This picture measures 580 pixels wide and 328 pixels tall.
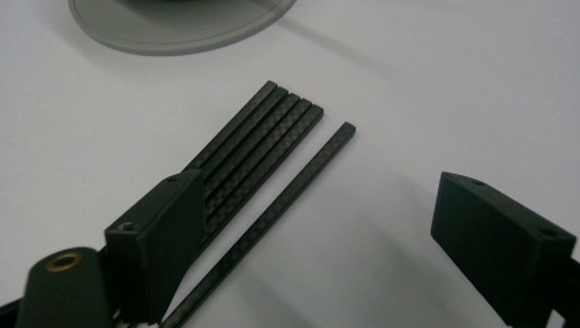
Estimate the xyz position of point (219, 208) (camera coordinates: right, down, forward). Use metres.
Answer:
(-0.029, 0.018, 0.122)

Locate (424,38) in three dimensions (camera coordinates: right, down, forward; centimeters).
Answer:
(7.9, -7.3, 17.4)

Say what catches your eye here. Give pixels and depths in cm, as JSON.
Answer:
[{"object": "black sticks", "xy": [264, 146], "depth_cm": 13.5}]

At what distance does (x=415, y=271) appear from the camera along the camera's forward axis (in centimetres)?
11.1

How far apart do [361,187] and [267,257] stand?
0.049m

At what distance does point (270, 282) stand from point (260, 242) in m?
0.015

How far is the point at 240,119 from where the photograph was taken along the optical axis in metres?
0.141

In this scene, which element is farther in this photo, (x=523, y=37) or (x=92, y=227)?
(x=523, y=37)

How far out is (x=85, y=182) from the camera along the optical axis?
0.133 meters

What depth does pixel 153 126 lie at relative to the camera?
14.7 centimetres

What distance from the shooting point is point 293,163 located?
0.442 feet

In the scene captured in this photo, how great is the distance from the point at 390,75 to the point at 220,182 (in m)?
0.106

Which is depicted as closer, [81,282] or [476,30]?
[81,282]

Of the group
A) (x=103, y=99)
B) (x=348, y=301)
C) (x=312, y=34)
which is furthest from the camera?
(x=312, y=34)

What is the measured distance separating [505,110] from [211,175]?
0.146m

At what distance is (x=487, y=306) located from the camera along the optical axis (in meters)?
0.105

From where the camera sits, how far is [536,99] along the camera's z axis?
149mm

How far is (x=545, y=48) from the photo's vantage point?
167 millimetres
